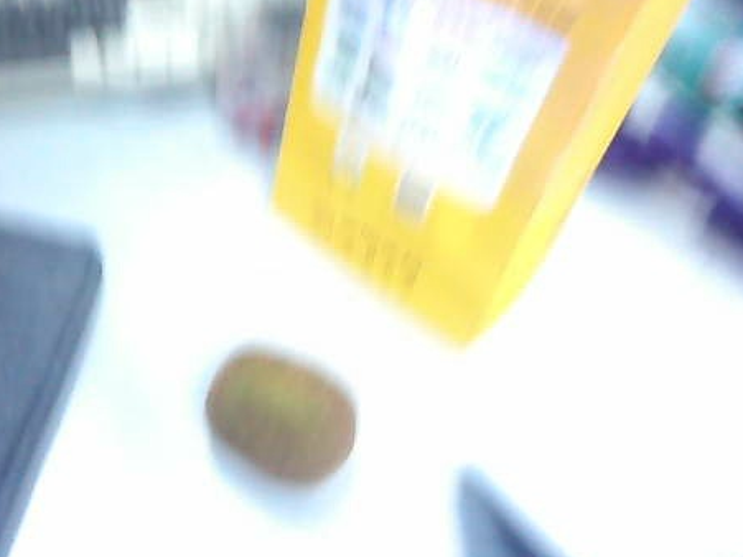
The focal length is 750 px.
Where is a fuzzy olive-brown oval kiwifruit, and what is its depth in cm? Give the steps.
Pixel: (272, 407)
Opposite edges: (212, 382), (349, 451)
Apparent size = √((349 − 212)² + (451 − 382)²) = 153 px
True size ≈ 6.8 cm
Depth = focal length × true size ÷ apparent size = 750 × 6.8 ÷ 153 = 33.3 cm
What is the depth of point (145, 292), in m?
0.422
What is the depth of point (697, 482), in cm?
38.2
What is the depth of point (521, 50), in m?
0.309
